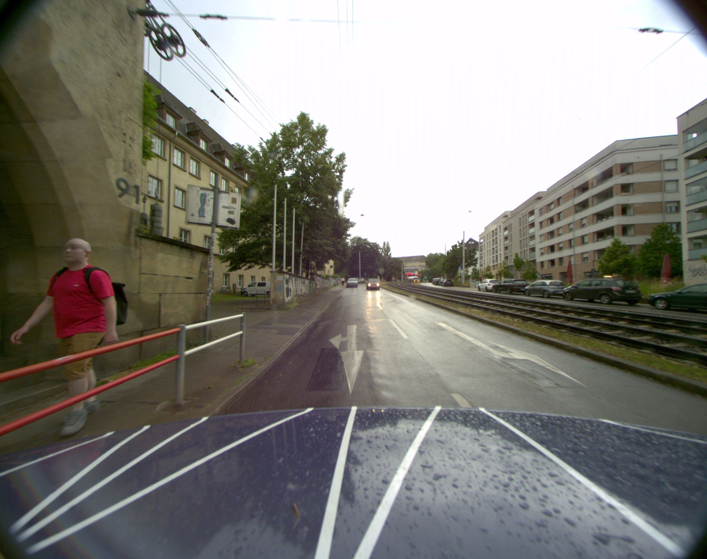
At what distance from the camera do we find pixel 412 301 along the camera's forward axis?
55.6ft

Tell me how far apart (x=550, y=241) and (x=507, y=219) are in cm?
2596

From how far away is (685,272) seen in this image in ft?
86.6

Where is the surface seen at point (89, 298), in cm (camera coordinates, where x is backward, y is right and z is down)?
(-236, -252, 15)

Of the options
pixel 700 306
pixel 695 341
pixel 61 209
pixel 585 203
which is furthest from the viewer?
pixel 585 203

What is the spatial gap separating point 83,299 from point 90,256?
56.7 inches

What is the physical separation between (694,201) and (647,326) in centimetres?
3263

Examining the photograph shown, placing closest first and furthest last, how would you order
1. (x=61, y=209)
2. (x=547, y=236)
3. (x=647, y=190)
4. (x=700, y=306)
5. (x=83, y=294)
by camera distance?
(x=83, y=294) → (x=61, y=209) → (x=700, y=306) → (x=647, y=190) → (x=547, y=236)

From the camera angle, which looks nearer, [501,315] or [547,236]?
[501,315]

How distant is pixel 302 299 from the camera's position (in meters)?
16.3

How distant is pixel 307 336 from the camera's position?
7.57 meters

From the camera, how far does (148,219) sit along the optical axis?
4.99m

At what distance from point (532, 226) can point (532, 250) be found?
5.86 meters

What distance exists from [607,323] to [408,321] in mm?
7160

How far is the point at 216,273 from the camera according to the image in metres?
28.4

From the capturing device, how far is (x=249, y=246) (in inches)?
740

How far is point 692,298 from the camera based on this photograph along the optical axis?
37.7 ft

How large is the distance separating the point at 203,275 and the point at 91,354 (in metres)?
3.50

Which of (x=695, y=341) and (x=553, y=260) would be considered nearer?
(x=695, y=341)

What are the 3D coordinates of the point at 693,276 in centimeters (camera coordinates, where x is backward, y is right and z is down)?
(-2562, 3497, -60)

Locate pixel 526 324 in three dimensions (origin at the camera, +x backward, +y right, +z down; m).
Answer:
(-8.69, 6.01, 1.48)

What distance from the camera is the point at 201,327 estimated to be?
5.38 meters

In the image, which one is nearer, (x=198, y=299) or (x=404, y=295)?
(x=198, y=299)
